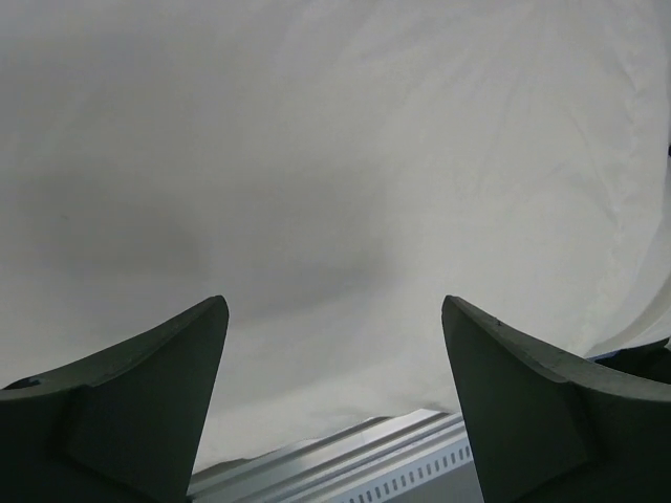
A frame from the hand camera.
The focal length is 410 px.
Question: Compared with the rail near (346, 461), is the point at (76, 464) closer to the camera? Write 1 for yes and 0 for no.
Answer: 1

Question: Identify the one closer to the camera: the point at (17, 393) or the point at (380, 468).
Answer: point at (17, 393)

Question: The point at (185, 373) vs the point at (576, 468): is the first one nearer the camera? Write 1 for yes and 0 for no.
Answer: 0

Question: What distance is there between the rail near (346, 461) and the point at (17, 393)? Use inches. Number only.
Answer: 17.4

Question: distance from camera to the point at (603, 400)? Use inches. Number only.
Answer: 2.4

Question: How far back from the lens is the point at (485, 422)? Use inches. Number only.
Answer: 4.3

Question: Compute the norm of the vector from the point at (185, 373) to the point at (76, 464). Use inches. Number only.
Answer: 1.8

